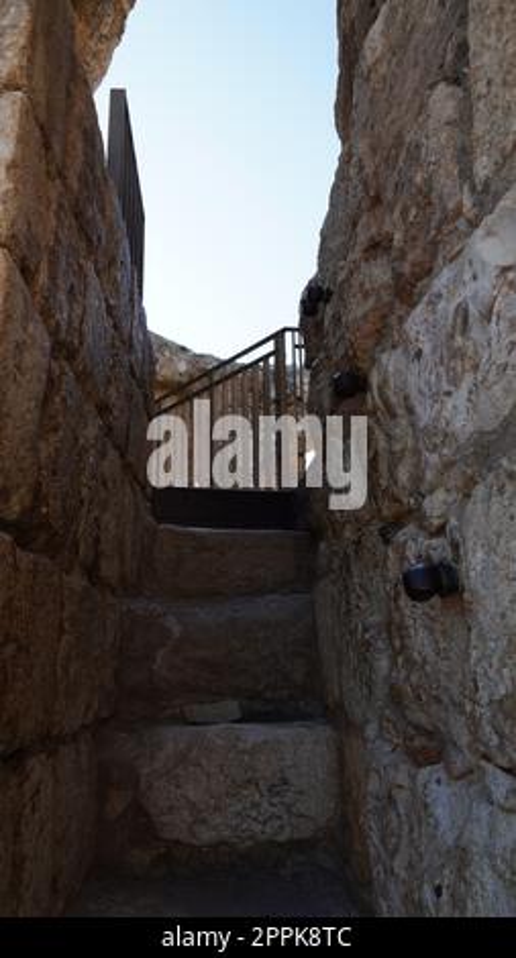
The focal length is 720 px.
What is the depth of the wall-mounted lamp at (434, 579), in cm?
119.4
